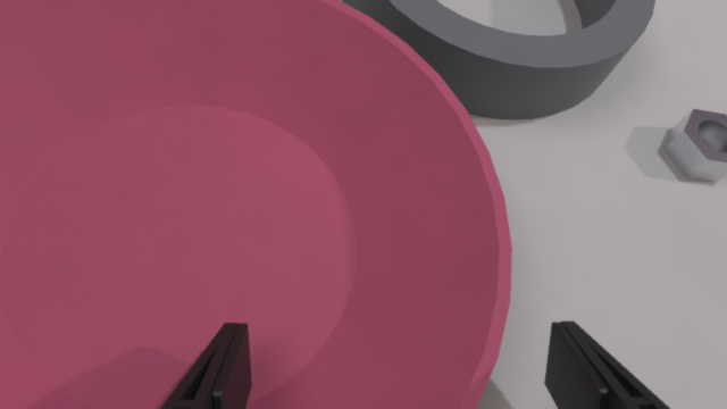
Q: Is the nut at (x=694, y=150) nearer the camera than the plate at (x=240, y=208) is? Yes or no?
A: No
Q: Tell me the distance from the viewpoint to pixel (x=646, y=141). (in cm) Answer in a sentence.
A: Pixel (x=646, y=141) lies at roughly 17.9cm from the camera.
Q: If I'm looking through this camera, how far away is pixel (x=157, y=312) (cm)? Answer in a sentence.
A: The distance from the camera to pixel (x=157, y=312) is 12.5cm.
